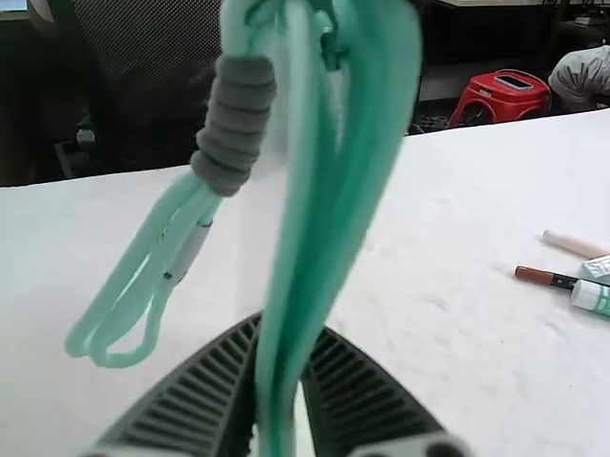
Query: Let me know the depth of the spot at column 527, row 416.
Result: about 243 mm
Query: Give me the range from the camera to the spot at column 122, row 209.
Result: about 417 mm
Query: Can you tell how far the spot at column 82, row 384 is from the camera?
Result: about 262 mm
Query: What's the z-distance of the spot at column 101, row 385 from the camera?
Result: about 261 mm
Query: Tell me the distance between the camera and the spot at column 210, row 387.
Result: about 95 mm
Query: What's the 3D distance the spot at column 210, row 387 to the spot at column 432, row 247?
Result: about 300 mm
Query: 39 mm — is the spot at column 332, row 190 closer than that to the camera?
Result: no
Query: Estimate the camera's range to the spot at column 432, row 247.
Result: about 366 mm
